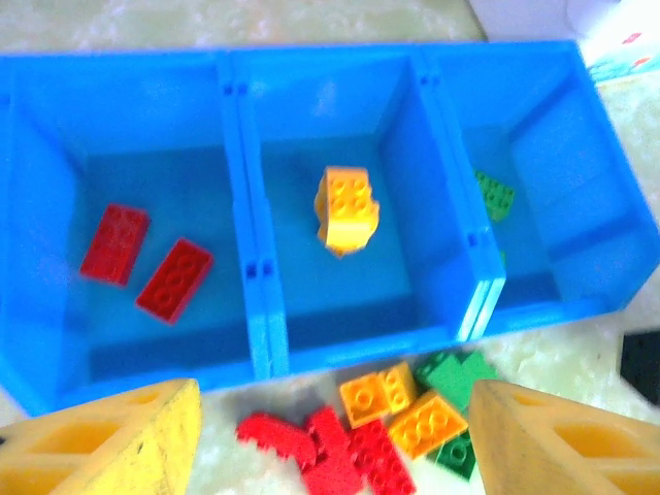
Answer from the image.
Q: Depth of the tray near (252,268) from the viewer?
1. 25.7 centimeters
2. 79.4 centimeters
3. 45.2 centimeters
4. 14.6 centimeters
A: 1. 25.7 centimeters
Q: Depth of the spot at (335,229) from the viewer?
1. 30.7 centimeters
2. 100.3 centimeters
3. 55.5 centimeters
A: 1. 30.7 centimeters
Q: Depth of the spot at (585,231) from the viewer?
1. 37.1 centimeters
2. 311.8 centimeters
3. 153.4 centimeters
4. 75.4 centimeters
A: 1. 37.1 centimeters
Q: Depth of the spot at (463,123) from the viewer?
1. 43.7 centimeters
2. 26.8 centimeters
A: 1. 43.7 centimeters
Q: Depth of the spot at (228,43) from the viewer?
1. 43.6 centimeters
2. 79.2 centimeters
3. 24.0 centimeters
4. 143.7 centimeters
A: 1. 43.6 centimeters
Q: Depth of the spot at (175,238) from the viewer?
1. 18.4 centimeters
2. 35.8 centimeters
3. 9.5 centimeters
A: 2. 35.8 centimeters
